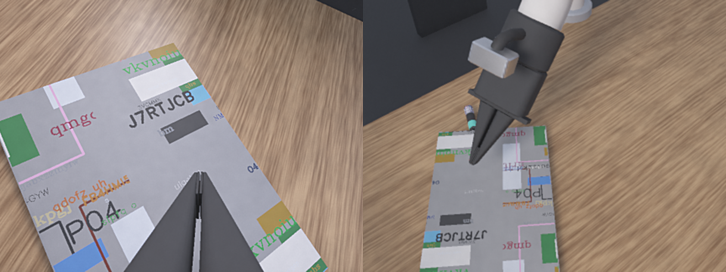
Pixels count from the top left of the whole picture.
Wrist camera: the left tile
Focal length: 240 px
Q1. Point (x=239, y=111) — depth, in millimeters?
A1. 245 mm

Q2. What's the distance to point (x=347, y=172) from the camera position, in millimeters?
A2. 233 mm

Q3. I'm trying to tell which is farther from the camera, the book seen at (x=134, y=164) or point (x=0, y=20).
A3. point (x=0, y=20)

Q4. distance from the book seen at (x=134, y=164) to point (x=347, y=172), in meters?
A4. 0.21 m

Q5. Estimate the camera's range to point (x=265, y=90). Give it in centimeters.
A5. 26 cm

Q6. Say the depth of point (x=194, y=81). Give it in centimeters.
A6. 24 cm

